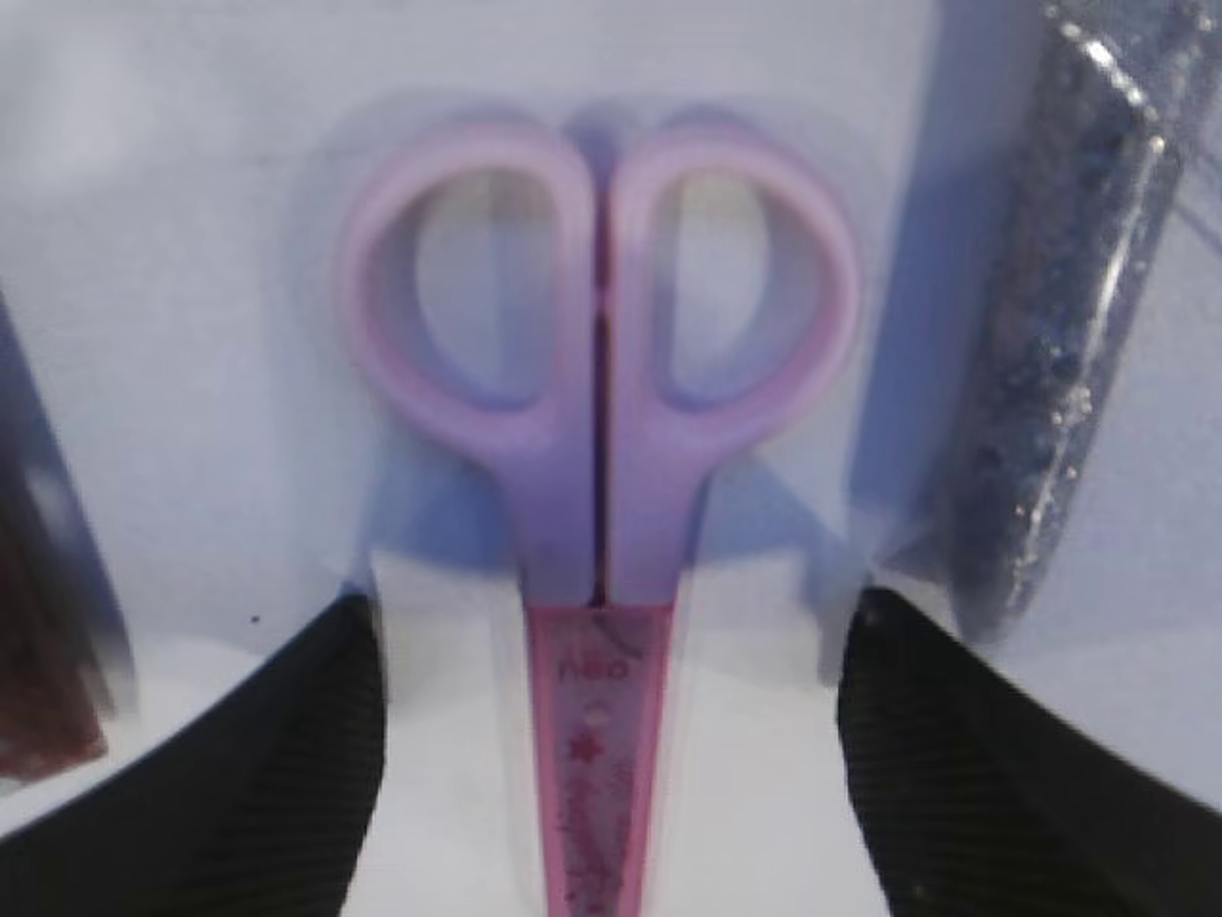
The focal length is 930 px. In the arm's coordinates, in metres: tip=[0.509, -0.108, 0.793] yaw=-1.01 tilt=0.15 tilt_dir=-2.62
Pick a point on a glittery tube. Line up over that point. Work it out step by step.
Glittery tube: pixel (1127, 81)
Where the gripper would land: (606, 619)
Offset right in the image ≈ 0.044 m
Offset up in the image ≈ 0.068 m
Image right, in the arm's axes = (cos(yaw), sin(yaw)) = (cos(-1.01), sin(-1.01)) = (0.532, -0.847)
Image up, in the arm's axes = (-sin(yaw), cos(yaw)) = (0.847, 0.532)
Move = offset right * image right + offset up * image up = 0.044 * (0.532, -0.847) + 0.068 * (0.847, 0.532) = (0.081, -0.001) m
New position = tip + move = (0.509, -0.108) + (0.081, -0.001) = (0.590, -0.109) m
Length of the move = sqrt(0.081^2 + (-0.001)^2) = 0.081 m
Already lined up (within 0.02 m)? 0.081 >= 0.02, so no
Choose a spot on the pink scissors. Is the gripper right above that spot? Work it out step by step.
Pink scissors: pixel (600, 524)
Where the gripper would land: (606, 619)
Offset right in the image ≈ -0.001 m
Offset up in the image ≈ 0.019 m
Image right, in the arm's axes = (cos(yaw), sin(yaw)) = (cos(-1.01), sin(-1.01)) = (0.532, -0.847)
Image up, in the arm's axes = (-sin(yaw), cos(yaw)) = (0.847, 0.532)
Move = offset right * image right + offset up * image up = -0.001 * (0.532, -0.847) + 0.019 * (0.847, 0.532) = (0.016, 0.011) m
New position = tip + move = (0.509, -0.108) + (0.016, 0.011) = (0.525, -0.097) m
Length of the move = sqrt(0.016^2 + 0.011^2) = 0.019 m
Lined up (within 0.02 m)? 0.019 < 0.02, so yes
